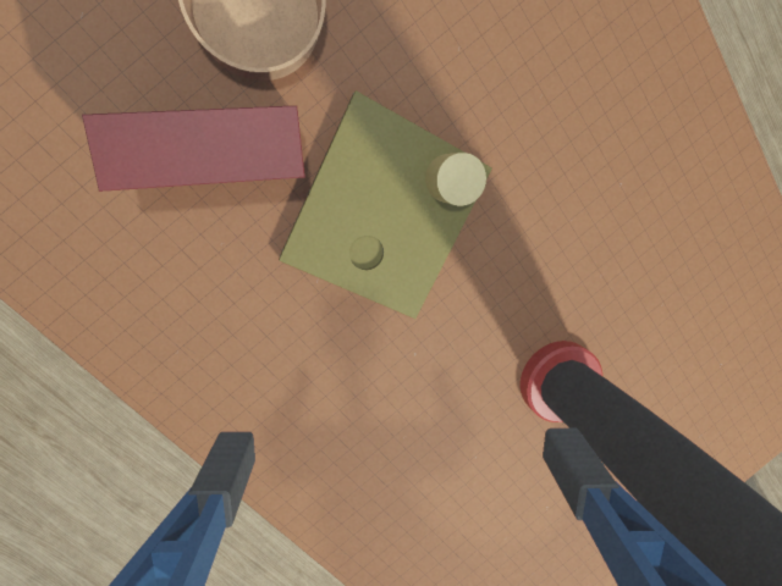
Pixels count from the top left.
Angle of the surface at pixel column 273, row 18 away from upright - 90°
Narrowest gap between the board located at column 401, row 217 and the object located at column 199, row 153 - 1.2 cm
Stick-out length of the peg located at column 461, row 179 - 3.6 cm
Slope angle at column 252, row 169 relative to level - 0°
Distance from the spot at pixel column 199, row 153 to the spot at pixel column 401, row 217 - 18.3 cm
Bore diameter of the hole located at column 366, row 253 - 3.2 cm
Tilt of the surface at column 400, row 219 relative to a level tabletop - 0°
